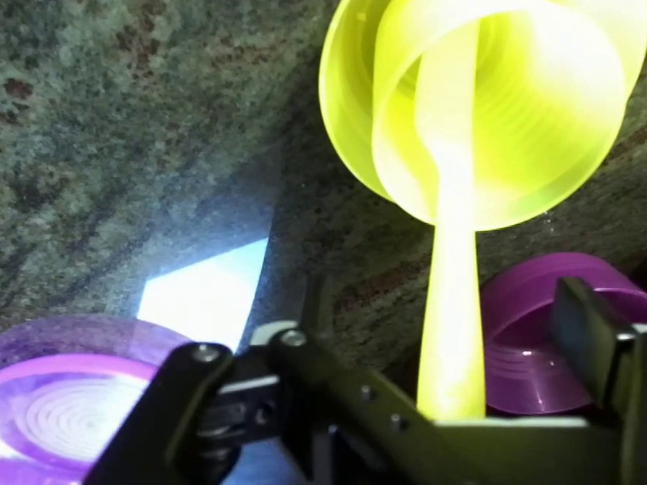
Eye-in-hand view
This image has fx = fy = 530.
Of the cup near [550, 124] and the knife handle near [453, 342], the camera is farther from the cup.
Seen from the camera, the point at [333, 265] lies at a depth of 32 cm.
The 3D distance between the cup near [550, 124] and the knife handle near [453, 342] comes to 9 cm.
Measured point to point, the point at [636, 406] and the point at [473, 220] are 10 cm apart.
